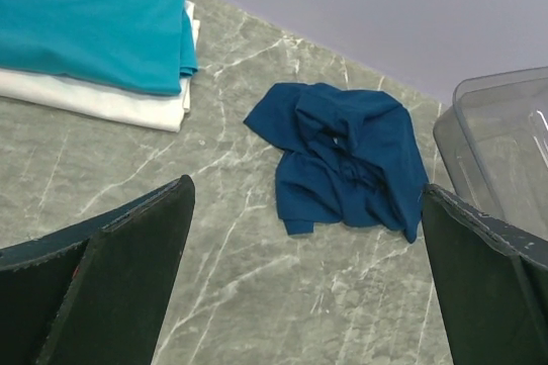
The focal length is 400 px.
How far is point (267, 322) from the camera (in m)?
0.429
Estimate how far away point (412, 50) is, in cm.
72.4
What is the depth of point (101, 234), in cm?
9.0
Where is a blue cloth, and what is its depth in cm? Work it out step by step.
Location: (351, 168)
Endpoints: (331, 221), (340, 90)
Size in pixels = √((340 − 331)² + (221 − 90)²) = 131 px
Actual size ≈ 18.2 cm
Depth = focal length × actual size / size in pixels = 400 × 18.2 / 131 = 55.6 cm
